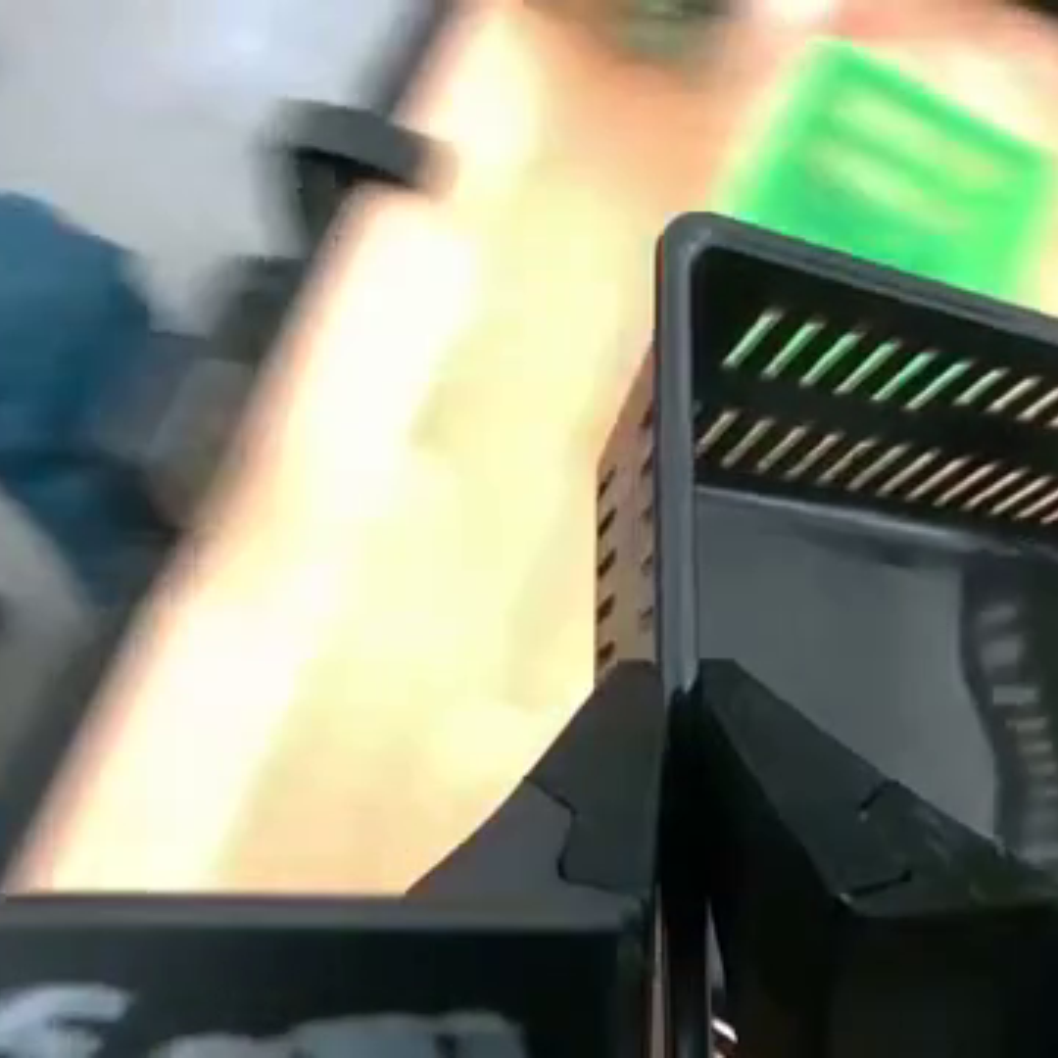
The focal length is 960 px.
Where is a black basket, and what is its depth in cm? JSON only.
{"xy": [1044, 545], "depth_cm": 20.0}
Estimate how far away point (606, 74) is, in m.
0.442
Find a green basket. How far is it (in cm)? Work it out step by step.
Position in the image: (886, 177)
Edge pixels: (774, 121), (1036, 240)
Size in pixels = √((1036 - 774)² + (240 - 121)²) = 288 px
Real size ≈ 11.9 cm
Distance from the camera = focal length × real size / size in pixels = 960 × 11.9 / 288 = 39.7 cm
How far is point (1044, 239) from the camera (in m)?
0.462
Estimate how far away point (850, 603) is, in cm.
18.1
